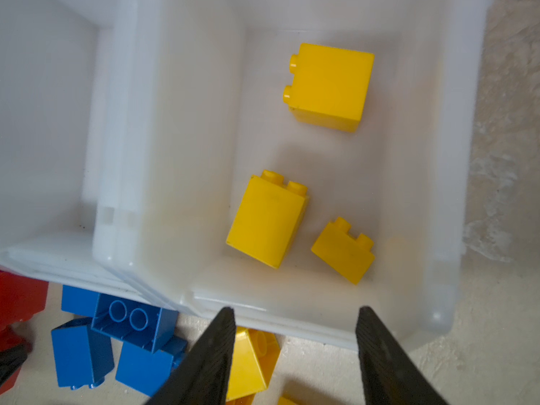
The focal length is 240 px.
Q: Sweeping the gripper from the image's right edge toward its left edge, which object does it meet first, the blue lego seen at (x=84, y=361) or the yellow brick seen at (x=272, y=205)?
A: the yellow brick
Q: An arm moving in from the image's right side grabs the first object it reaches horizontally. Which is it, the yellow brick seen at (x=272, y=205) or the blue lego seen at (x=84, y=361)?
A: the yellow brick
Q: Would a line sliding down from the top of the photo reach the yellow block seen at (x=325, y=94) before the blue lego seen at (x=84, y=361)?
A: yes
